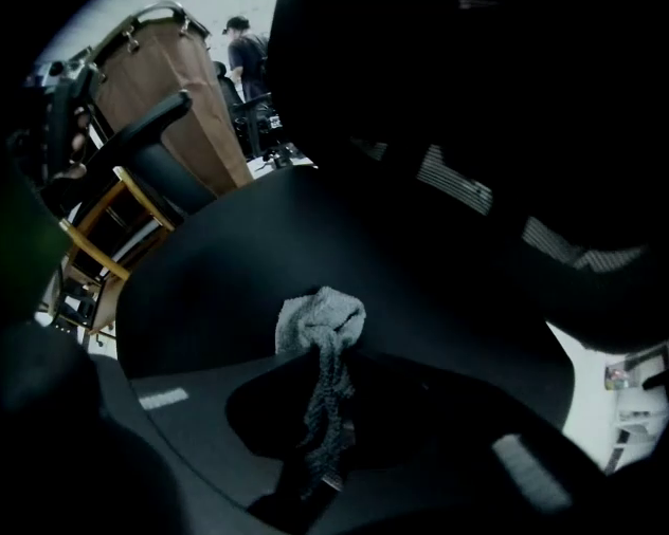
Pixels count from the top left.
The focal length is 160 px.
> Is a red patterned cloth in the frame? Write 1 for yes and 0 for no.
0
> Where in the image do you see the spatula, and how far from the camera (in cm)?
No spatula in this image
